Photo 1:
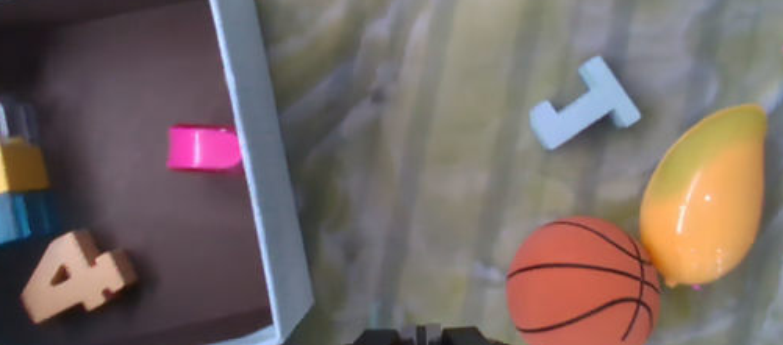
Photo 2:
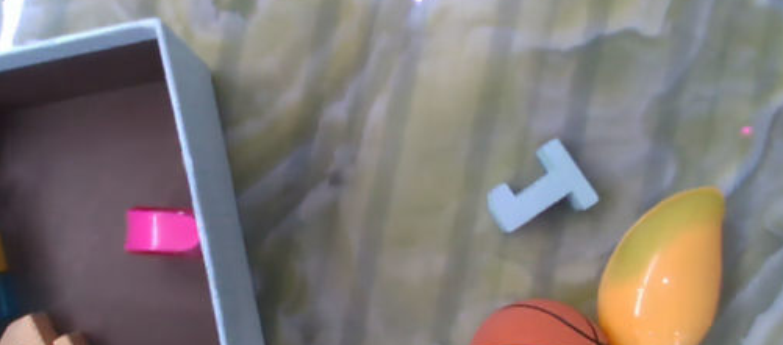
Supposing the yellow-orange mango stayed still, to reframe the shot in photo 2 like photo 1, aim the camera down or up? Down
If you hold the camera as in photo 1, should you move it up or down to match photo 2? Up
